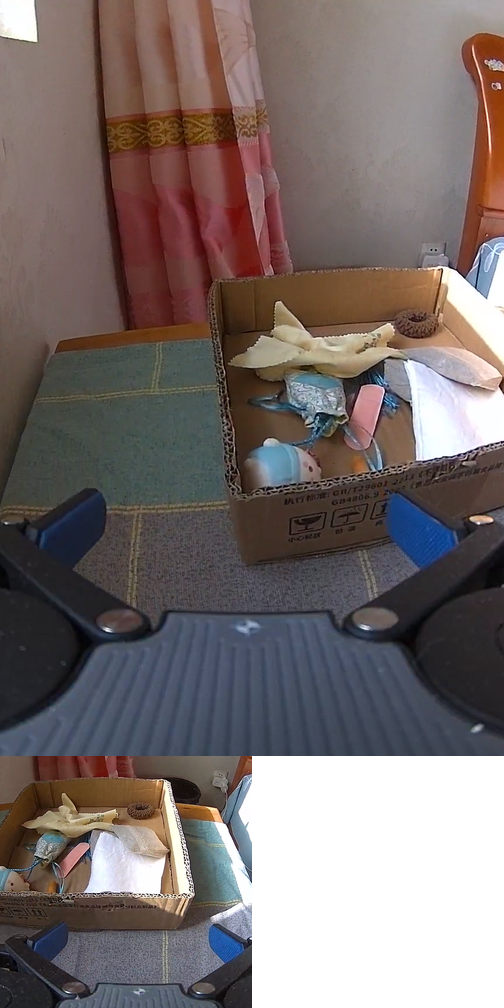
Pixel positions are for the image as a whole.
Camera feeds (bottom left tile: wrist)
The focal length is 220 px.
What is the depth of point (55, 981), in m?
0.06
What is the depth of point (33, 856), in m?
0.30
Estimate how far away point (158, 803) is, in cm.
39.6
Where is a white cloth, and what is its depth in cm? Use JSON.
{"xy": [128, 865], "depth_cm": 28.3}
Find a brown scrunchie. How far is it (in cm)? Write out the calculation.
Position in the image: (141, 809)
Endpoints: (126, 810), (154, 810)
Apparent size = 154 - 126 = 28 px
True size ~ 4.8 cm
Distance from the camera = focal length * true size / apparent size = 220 * 4.8 / 28 = 37.7 cm
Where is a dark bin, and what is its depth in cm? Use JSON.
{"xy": [185, 790], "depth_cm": 112.5}
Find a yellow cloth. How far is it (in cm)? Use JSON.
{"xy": [69, 820], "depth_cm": 32.0}
